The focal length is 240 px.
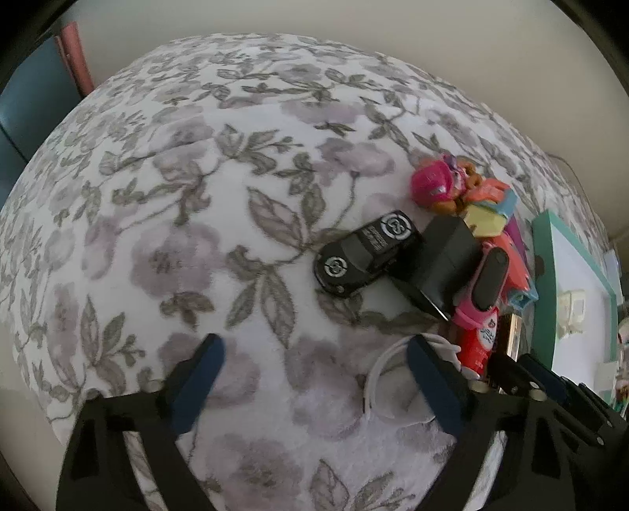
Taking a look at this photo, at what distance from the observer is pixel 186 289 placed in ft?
0.46

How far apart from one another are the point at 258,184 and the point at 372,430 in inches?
7.26

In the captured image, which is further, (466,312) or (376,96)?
(376,96)

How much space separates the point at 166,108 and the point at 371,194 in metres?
0.27

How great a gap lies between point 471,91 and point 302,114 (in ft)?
1.24

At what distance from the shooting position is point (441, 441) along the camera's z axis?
118 mm

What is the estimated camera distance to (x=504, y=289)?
127 mm

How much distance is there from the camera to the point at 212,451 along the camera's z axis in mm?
107

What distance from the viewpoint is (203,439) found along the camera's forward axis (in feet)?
0.36

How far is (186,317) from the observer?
0.438 feet

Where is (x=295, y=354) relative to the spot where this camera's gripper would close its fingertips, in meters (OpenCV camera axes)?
(-0.010, 0.014, 0.003)

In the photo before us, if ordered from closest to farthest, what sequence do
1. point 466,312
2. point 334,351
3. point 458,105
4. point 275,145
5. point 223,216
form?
1. point 466,312
2. point 334,351
3. point 223,216
4. point 275,145
5. point 458,105

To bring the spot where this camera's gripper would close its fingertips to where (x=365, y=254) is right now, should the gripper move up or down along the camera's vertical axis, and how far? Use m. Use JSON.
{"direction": "up", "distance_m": 0.043}

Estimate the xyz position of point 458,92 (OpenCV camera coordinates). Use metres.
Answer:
(0.252, -0.309, 0.276)

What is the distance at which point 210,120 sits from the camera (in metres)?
0.19

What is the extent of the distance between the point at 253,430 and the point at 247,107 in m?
0.26

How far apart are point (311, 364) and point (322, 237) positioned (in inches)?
3.18

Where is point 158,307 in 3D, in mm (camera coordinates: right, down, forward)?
(-101, 24, 133)

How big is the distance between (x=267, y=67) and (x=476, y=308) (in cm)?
36.6

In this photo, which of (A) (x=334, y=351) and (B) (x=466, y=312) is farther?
(A) (x=334, y=351)

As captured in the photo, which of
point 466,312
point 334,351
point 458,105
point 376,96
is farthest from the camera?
point 458,105

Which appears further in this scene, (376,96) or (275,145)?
(376,96)

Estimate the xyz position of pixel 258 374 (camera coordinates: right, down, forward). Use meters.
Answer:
(-0.031, 0.060, 0.127)

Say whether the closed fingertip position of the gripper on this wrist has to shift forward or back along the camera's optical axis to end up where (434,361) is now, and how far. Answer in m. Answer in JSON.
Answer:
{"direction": "back", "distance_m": 0.042}

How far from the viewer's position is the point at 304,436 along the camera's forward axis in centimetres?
11.7

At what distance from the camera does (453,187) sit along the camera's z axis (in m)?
0.15

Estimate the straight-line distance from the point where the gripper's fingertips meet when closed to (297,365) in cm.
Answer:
2.2
